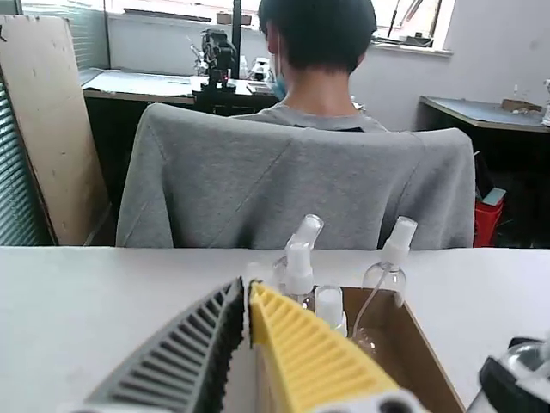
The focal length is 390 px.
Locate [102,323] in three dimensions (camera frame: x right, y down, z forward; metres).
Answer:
(-0.179, 0.120, 0.403)

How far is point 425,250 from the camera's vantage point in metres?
0.597

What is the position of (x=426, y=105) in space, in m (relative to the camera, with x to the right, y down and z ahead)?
(1.008, -0.678, 2.607)

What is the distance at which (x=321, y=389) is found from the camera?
8.2cm

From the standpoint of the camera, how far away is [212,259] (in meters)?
0.527

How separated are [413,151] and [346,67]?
0.194m

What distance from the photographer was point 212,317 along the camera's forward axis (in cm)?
10.2

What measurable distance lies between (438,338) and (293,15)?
0.499 meters

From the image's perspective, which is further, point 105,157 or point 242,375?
point 105,157

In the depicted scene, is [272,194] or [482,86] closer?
[272,194]

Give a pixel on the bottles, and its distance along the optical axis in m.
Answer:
[301, 259], 0.298 m

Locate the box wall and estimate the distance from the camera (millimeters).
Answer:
(412,353), 364 millimeters

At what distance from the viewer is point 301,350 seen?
0.309 feet

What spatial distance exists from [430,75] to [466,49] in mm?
259

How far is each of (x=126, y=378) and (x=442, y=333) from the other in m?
0.426

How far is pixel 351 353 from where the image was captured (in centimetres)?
9.2

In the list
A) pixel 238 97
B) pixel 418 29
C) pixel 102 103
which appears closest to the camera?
pixel 238 97

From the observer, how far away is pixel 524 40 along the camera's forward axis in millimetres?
2455

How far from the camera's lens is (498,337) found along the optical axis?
43.4 centimetres
